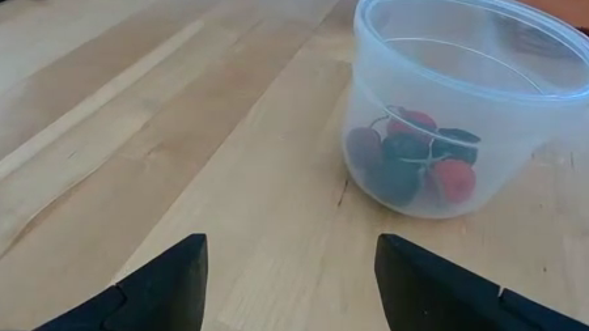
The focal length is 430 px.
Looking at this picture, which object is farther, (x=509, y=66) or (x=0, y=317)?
(x=509, y=66)

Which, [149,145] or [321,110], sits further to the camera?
[321,110]

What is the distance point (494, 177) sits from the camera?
0.706ft

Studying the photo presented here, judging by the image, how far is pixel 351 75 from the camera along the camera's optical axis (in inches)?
13.65

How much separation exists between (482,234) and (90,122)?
236 mm

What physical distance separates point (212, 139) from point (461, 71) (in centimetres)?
15.2

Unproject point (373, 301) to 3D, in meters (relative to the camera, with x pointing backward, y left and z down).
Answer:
(-0.194, -0.035, 0.062)

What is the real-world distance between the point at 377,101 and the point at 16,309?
18.0 cm

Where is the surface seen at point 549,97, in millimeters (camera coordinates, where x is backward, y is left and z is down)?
(-172, -96, -26)

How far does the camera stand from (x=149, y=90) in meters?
0.285

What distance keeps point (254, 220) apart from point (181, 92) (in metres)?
0.123

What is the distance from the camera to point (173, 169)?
23.3cm

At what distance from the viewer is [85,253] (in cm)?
18.2

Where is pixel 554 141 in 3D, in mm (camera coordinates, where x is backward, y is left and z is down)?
(-326, -186, -16)

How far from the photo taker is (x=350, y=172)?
25.7 centimetres

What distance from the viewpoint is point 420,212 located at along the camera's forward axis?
233 millimetres

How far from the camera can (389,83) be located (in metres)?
0.193

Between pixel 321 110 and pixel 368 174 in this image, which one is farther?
pixel 321 110

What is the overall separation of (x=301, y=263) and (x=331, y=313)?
28 millimetres

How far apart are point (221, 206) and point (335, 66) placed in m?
0.183

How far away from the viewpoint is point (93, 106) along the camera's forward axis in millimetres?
262

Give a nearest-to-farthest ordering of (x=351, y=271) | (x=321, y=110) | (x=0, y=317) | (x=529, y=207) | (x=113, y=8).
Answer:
(x=0, y=317)
(x=351, y=271)
(x=529, y=207)
(x=321, y=110)
(x=113, y=8)

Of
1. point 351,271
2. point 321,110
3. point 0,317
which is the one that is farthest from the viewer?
point 321,110
